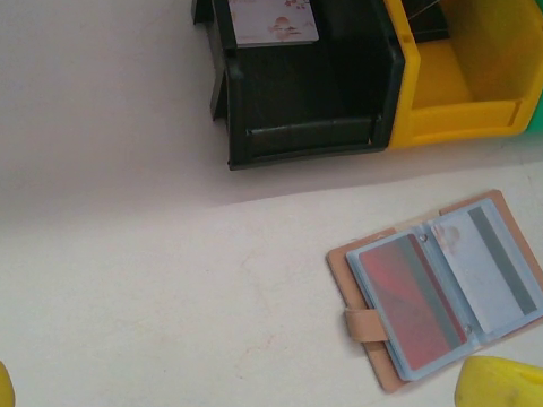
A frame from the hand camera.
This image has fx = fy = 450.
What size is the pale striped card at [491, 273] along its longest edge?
Around 9.4 cm.
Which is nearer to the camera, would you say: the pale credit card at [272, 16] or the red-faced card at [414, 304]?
The red-faced card.
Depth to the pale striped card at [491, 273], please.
Around 32.9 cm.
